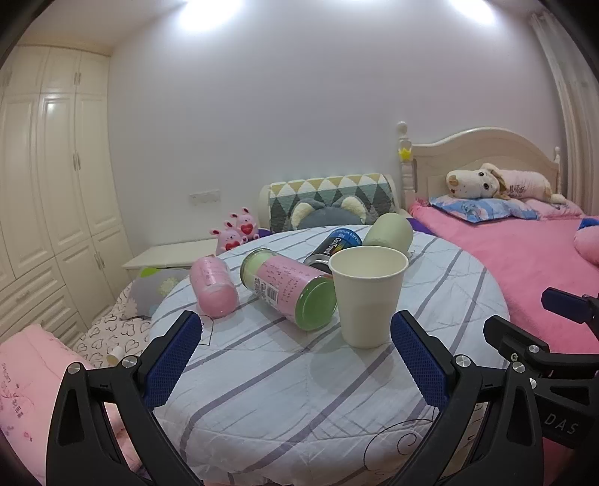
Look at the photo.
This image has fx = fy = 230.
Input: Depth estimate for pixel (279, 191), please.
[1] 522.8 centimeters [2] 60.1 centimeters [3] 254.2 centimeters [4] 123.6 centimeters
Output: [4] 123.6 centimeters
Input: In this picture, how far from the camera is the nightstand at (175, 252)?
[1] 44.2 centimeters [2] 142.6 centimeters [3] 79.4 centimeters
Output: [2] 142.6 centimeters
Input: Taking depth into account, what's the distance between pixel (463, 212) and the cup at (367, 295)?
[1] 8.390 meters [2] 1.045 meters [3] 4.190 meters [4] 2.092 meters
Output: [2] 1.045 meters
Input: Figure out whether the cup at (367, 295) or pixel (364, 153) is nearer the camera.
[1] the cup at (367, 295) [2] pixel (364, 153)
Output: [1] the cup at (367, 295)
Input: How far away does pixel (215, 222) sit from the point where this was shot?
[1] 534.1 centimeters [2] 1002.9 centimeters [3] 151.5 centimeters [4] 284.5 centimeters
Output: [3] 151.5 centimeters
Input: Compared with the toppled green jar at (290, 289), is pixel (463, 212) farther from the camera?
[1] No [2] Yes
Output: [2] Yes
